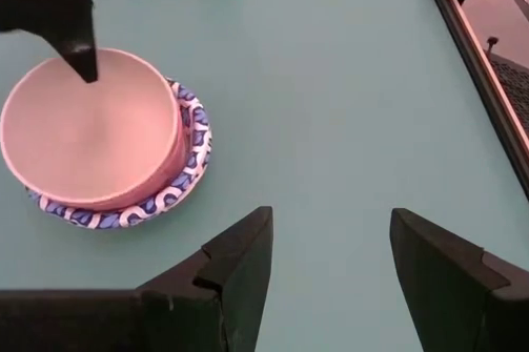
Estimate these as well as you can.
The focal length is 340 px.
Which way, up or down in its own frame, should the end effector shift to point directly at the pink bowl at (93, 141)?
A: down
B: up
A
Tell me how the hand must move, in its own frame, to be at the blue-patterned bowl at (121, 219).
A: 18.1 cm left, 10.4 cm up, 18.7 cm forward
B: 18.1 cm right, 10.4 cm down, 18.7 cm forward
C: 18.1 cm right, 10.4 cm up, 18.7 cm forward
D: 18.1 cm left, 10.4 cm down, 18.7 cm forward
D
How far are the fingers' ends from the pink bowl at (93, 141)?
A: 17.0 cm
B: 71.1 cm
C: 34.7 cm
C
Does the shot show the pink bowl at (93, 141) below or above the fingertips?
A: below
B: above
B
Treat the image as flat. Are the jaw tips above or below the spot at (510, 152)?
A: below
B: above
A
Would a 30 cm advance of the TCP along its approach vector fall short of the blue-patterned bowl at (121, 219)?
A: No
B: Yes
A
